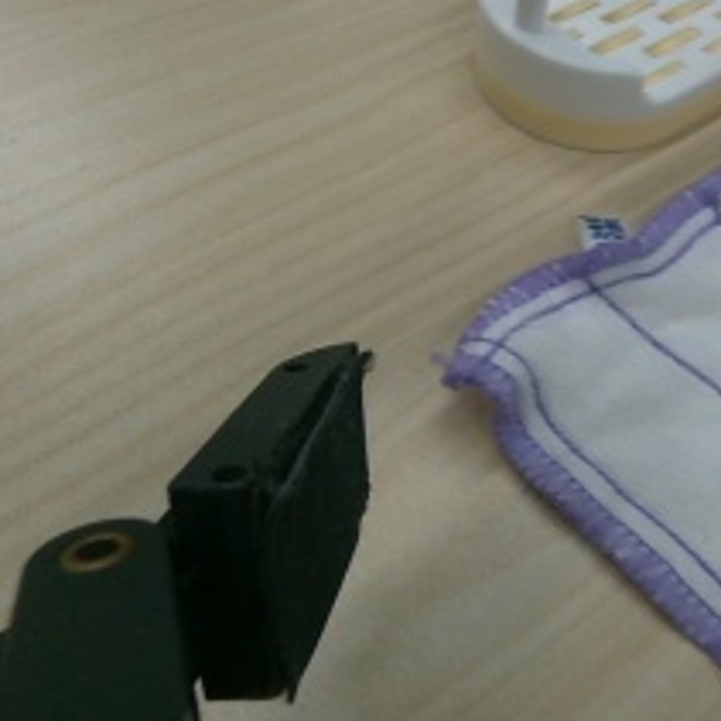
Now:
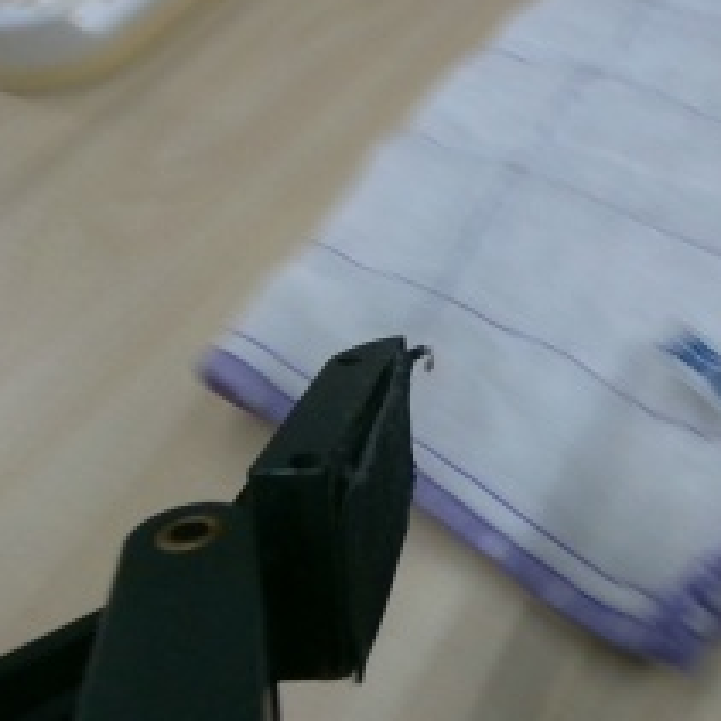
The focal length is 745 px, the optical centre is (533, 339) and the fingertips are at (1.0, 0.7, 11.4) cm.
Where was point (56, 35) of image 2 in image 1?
[616, 91]
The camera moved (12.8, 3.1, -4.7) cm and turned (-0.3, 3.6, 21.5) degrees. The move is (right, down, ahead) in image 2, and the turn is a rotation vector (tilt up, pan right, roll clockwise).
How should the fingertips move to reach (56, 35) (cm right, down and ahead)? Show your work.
Match in image 1: (616, 91)
Lens distortion: small
Without the rotation = (616, 91) rotated by (0.3, -3.6, -21.5) degrees = (473, 83)
Shift in x = 473 − 56 = 417 px
Pixels from centre = 473 − 533 = -60 px
Depth = (focal length × move right − pixels from centre × move ahead) ÷ shift = (745 × 12.8 − (-60) × (-4.7)) ÷ 417 = (9536 − 282) ÷ 417 = 9254 ÷ 417 = 22.2 cm
Right of the camera ≈ -14.4 cm
Down from the camera ≈ -9.2 cm
Offset = (right, down, depth) − fingertips = (-14.4, -9.2, 22.2) − (1.0, 0.7, 11.4) = (-15.4, -9.9, 10.8) cm
Would the fingertips close on that exact spot? no
